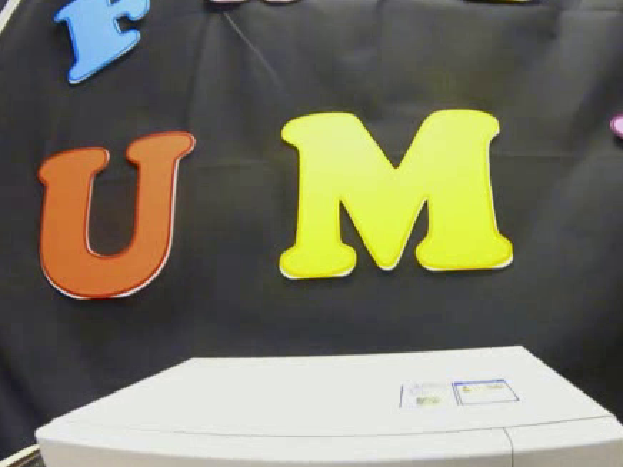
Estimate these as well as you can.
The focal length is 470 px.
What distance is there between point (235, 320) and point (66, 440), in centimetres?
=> 41.6 centimetres
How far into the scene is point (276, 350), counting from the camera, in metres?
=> 0.645 metres
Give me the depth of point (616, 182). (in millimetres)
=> 609 millimetres
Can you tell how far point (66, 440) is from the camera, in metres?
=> 0.248 metres
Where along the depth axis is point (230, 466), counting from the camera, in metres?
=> 0.219 metres
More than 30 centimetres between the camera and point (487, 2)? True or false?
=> true
